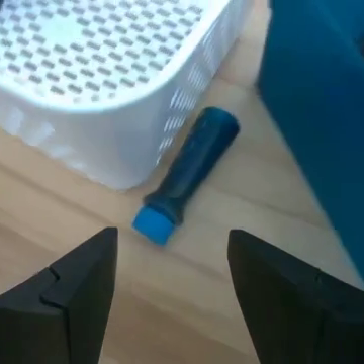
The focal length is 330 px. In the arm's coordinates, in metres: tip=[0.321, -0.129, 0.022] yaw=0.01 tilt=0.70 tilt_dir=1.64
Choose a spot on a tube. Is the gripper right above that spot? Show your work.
Tube: at (184, 176)
Where the gripper would land: (177, 253)
Error right in the image ~ 0.004 m
Error up in the image ~ 0.033 m
Image right, in the arm's axes = (cos(yaw), sin(yaw)) = (cos(0.01), sin(0.01)) = (1.000, 0.010)
Image up, in the arm's axes = (-sin(yaw), cos(yaw)) = (-0.010, 1.000)
Move = error right * image right + error up * image up = 0.004 * (1.000, 0.010) + 0.033 * (-0.010, 1.000) = (0.004, 0.033) m
Target = tip + move = (0.321, -0.129) + (0.004, 0.033) = (0.325, -0.096) m
Distance to move = sqrt(0.004**2 + 0.033**2) = 0.033 m
Lined up (within 0.02 m)? 0.033 >= 0.02, so no
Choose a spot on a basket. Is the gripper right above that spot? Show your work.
Basket: at (82, 81)
Where the gripper would land: (177, 253)
Error right in the image ~ -0.046 m
Error up in the image ~ 0.087 m
Image right, in the arm's axes = (cos(yaw), sin(yaw)) = (cos(0.01), sin(0.01)) = (1.000, 0.010)
Image up, in the arm's axes = (-sin(yaw), cos(yaw)) = (-0.010, 1.000)
Move = error right * image right + error up * image up = -0.046 * (1.000, 0.010) + 0.087 * (-0.010, 1.000) = (-0.047, 0.087) m
Target = tip + move = (0.321, -0.129) + (-0.047, 0.087) = (0.274, -0.042) m
Distance to move = sqrt((-0.047)**2 + 0.087**2) = 0.099 m
Lined up (within 0.02 m)? 0.099 >= 0.02, so no
